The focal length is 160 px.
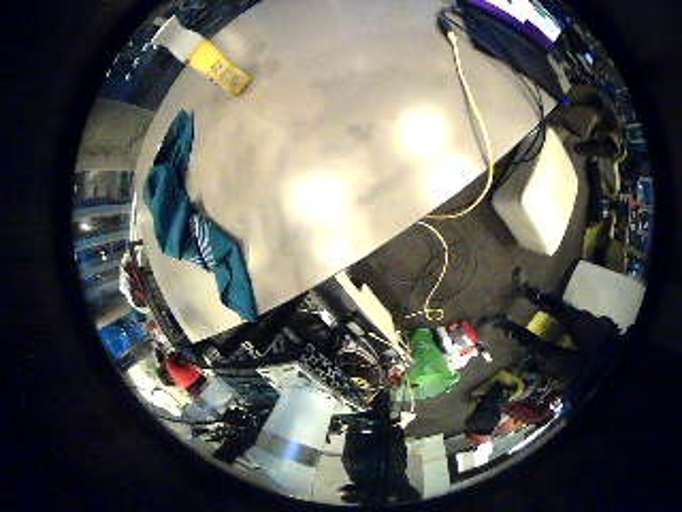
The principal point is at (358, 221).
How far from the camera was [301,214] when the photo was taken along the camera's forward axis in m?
0.220

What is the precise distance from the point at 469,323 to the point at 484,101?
141.8 centimetres

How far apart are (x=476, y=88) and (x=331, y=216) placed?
0.328 m

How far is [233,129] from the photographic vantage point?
8.64 inches

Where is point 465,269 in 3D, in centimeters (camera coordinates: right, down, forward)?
(68.1, 36.8, 92.1)

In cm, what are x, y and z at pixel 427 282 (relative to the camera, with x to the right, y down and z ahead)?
(40.7, 43.3, 93.2)

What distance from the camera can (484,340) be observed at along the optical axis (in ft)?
3.059

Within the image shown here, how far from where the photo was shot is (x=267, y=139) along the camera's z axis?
0.216m

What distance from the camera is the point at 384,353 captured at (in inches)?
23.02

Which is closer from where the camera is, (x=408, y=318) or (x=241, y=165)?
(x=241, y=165)

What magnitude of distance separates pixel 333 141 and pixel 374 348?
31.63 inches

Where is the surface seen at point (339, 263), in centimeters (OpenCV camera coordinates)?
(-3.3, 7.0, 22.2)

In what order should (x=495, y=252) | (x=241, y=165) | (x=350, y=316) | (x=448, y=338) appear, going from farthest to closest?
1. (x=495, y=252)
2. (x=448, y=338)
3. (x=350, y=316)
4. (x=241, y=165)

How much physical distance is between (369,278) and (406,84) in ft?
3.111

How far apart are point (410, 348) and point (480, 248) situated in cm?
78.2

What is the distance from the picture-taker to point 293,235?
0.223 meters

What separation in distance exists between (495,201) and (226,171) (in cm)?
114.4

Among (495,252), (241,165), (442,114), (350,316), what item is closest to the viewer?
(442,114)

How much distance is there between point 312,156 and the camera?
0.703ft

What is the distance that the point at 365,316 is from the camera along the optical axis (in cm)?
58.0

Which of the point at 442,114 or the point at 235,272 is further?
the point at 235,272

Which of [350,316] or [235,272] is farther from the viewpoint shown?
[350,316]

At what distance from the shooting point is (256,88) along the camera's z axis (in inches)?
8.35
